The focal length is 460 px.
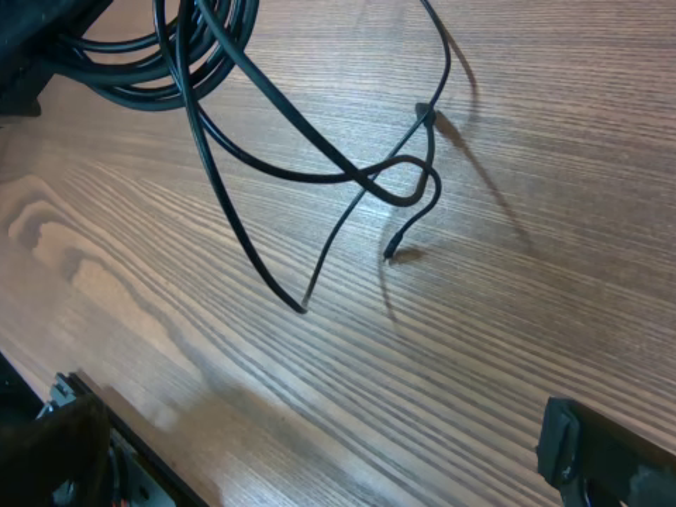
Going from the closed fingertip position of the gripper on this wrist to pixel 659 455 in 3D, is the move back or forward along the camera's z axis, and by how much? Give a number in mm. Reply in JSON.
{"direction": "back", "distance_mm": 26}

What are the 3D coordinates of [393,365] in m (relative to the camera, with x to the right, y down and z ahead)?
(0.037, 0.075, 0.306)

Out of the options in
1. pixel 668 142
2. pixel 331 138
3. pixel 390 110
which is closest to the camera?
pixel 668 142

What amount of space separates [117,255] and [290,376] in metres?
0.273

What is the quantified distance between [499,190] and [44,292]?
563 millimetres

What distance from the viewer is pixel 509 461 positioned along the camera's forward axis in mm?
258

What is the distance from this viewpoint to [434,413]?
0.286 m

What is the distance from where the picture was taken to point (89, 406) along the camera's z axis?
8.7 cm

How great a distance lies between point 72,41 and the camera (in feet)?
0.475

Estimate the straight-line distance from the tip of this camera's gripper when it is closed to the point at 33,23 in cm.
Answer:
14.0

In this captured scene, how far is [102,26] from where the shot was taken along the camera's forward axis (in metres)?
0.617

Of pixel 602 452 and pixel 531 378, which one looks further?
pixel 531 378

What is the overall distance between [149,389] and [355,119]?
313 millimetres

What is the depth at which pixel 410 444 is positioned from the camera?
11.41 inches

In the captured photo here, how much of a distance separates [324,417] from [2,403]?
211.9 centimetres

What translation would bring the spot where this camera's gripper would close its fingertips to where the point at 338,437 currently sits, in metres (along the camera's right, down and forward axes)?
(0.002, 0.093, 0.223)

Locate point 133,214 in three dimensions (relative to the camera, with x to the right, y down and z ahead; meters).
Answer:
(-0.226, -0.043, 0.498)

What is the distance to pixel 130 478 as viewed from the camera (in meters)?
0.387

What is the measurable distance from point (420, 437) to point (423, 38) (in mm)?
280

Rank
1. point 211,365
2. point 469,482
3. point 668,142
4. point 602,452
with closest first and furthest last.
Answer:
point 602,452 → point 668,142 → point 469,482 → point 211,365

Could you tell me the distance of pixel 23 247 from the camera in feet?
2.060

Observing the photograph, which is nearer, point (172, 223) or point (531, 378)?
point (531, 378)

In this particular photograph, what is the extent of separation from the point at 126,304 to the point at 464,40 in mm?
403

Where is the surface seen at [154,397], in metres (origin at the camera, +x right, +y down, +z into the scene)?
(-0.174, 0.136, 0.427)

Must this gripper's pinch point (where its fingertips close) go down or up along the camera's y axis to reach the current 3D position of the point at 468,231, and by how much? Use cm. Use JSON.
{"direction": "up", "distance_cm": 4.9}

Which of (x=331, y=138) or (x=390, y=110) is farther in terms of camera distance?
(x=331, y=138)

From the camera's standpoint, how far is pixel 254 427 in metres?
0.358
